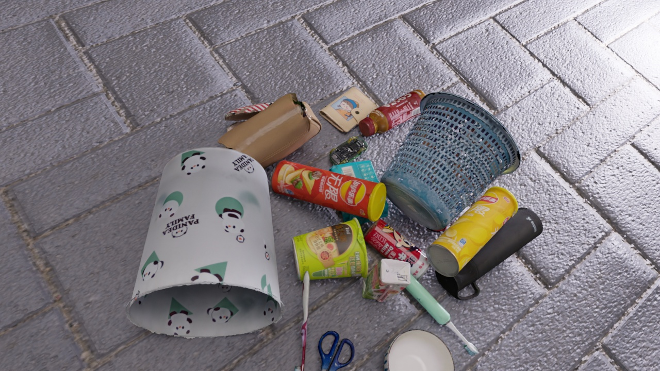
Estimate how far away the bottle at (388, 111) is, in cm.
107.0
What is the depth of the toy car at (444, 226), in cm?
98.6
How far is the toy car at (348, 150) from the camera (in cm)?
100.9
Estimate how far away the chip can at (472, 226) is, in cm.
89.3
